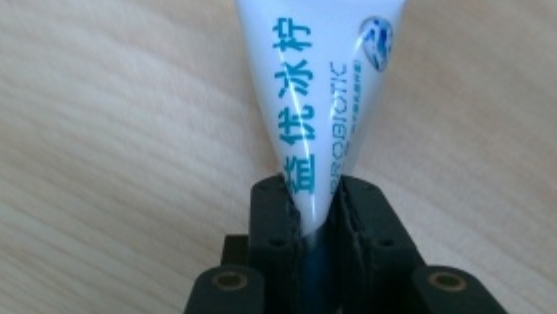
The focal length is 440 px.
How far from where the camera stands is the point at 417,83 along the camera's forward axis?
0.144 metres

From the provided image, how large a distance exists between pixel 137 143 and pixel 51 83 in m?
0.033

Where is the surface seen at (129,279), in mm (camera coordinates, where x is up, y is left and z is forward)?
(-37, 45, 128)

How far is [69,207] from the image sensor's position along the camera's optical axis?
0.130m

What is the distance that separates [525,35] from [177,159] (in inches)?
4.82

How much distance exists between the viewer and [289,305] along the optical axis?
0.076 m

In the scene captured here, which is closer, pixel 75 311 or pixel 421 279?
pixel 421 279

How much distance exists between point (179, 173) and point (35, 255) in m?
0.049

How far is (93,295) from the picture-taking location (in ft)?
0.417

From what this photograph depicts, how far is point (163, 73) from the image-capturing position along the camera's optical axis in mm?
139

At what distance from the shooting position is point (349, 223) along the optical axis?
0.281 ft

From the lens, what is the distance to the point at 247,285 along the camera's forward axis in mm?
69

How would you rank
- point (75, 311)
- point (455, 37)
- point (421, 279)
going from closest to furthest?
point (421, 279) → point (75, 311) → point (455, 37)

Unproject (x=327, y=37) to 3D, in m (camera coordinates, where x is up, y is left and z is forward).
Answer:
(0.022, -0.009, 0.083)

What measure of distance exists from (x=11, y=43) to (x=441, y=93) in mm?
138

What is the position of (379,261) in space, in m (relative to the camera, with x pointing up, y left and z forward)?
(-0.018, -0.017, 0.073)

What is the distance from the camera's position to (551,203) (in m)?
0.141

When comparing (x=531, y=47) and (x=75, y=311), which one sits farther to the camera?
(x=531, y=47)

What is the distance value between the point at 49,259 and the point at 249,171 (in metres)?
0.066

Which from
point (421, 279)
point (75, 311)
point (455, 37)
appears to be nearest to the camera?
point (421, 279)

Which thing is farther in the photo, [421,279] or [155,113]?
[155,113]

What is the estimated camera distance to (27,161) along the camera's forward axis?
132 mm
